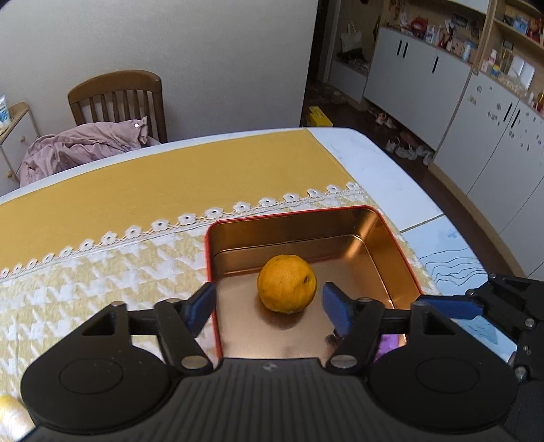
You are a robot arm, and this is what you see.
The distance separating the orange fruit at pixel x=286, y=284 and the white table at pixel x=374, y=170 is roughly 314mm.
In this image, the depth of the spot at x=377, y=258 is roughly 274mm.
In terms of distance to the camera, between the yellow mat at pixel x=170, y=177 and the open tin at pixel x=380, y=248 the larger belongs to the yellow mat.
Along the optical axis, the houndstooth cloth at pixel x=102, y=272 is offset behind the orange fruit at pixel x=286, y=284 by 43mm.
